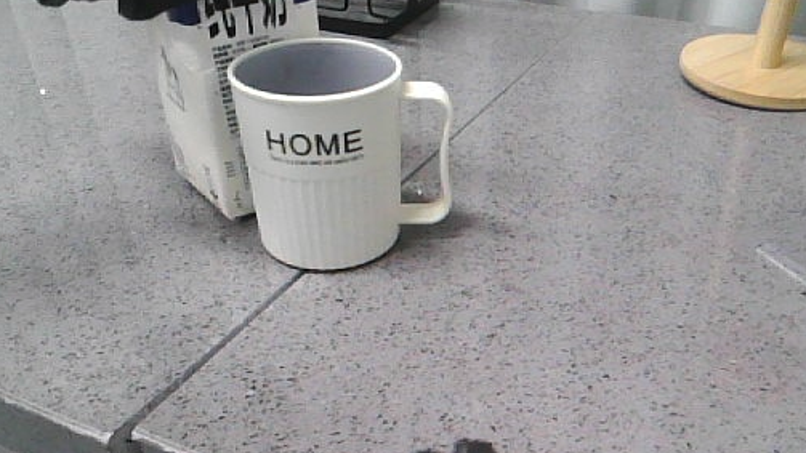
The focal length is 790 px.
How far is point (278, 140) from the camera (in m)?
0.363
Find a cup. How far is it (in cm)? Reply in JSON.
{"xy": [316, 98], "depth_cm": 34.8}
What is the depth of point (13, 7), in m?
0.765
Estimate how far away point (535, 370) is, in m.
0.349
